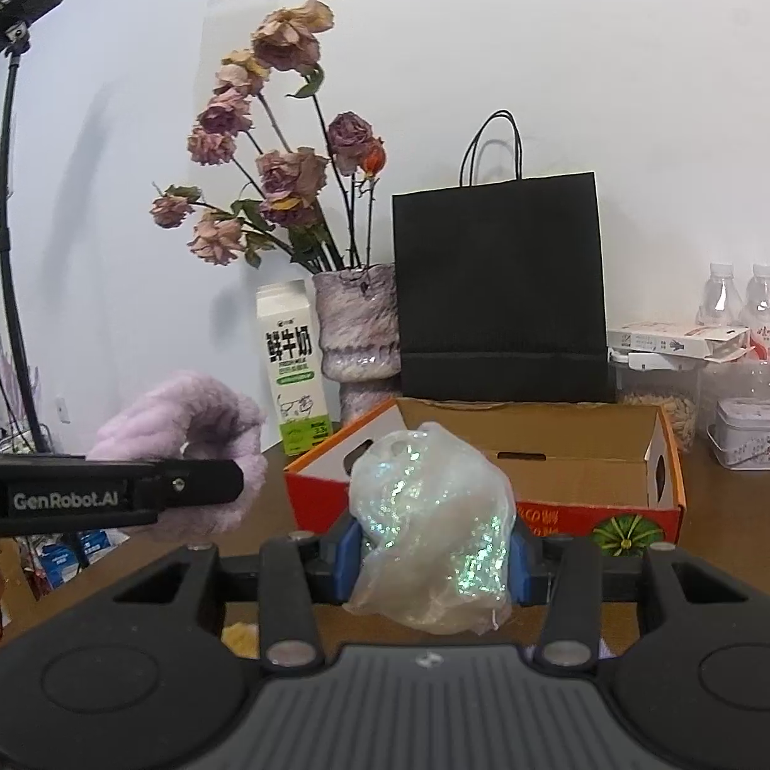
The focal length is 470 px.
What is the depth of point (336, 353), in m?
0.60
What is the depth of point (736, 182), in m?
0.46
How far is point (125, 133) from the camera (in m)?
0.80
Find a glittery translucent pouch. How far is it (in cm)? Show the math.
Pixel: (435, 509)
Edge pixels: (361, 525), (511, 531)
Size in the image = √((511 − 361)² + (531 − 525)²) = 150 px
True size ≈ 3.9 cm
Distance from the camera = focal length × true size / size in the image = 470 × 3.9 / 150 = 12.2 cm
